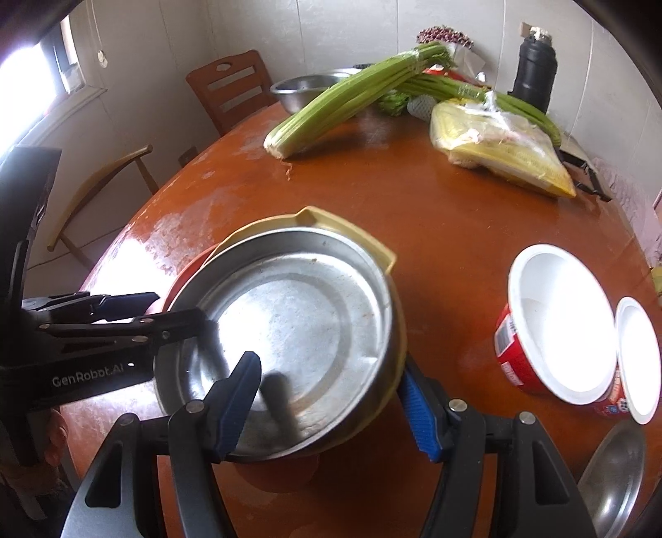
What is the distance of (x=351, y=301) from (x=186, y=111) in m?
1.244

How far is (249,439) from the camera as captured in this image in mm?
101

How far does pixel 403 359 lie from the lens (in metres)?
0.105

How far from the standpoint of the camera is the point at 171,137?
2.651 ft

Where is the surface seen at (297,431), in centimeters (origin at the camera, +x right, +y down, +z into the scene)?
(-1.4, 6.4, 10.0)

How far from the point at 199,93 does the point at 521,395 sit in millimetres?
1100

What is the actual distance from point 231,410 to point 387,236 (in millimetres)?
177

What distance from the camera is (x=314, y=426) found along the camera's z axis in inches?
3.91

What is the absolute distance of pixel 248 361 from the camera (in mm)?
107

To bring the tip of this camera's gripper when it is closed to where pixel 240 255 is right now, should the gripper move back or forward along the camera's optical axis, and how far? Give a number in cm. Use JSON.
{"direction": "forward", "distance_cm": 3.2}

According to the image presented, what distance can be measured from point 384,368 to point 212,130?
4.426ft

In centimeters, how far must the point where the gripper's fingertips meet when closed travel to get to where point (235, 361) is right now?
5.3

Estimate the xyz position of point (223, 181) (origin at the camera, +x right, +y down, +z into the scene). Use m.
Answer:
(-0.132, -0.138, 0.282)

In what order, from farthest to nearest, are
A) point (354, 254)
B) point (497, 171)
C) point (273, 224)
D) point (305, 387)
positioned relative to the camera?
point (497, 171) → point (273, 224) → point (354, 254) → point (305, 387)

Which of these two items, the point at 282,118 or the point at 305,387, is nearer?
the point at 305,387

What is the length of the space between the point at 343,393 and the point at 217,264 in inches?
4.57

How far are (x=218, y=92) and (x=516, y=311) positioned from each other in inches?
42.68

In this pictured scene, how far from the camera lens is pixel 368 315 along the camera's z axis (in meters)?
0.122

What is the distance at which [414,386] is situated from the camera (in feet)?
0.293

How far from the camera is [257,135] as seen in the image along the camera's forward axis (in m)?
0.350

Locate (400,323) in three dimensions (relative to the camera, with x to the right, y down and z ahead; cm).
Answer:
(3.3, 1.6, 11.2)

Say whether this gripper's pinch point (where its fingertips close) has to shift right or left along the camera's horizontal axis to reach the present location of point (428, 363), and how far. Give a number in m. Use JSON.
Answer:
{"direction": "right", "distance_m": 0.063}

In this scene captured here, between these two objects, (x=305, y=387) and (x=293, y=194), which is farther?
(x=293, y=194)

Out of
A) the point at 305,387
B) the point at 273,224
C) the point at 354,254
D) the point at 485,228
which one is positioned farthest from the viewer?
the point at 485,228

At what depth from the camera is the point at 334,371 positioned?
0.114m

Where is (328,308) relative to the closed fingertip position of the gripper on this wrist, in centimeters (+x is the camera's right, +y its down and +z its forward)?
(-0.1, -2.7, 0.4)

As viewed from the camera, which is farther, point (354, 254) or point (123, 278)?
point (123, 278)
